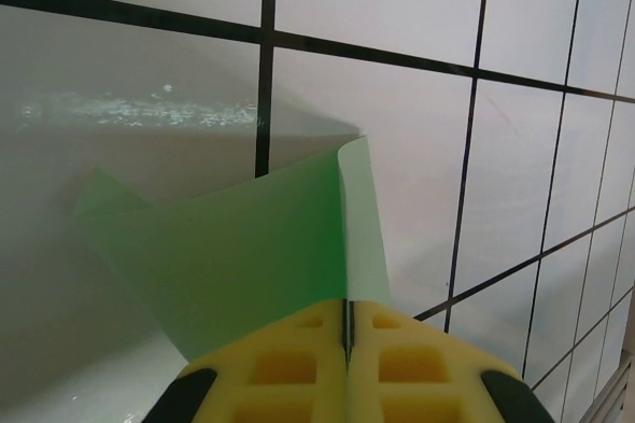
Q: Could you tell me the side and height adjustment to line the gripper up with the green sheet near (221, 264), in centimeters? Answer in JSON. Use signs: + is right and down.
A: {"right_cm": -3.1, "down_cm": -0.4}
Q: After a 3 cm push forward along its pointing axis, is the end effector still shy of the green sheet near (221, 264)? Answer in JSON.
A: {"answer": false}
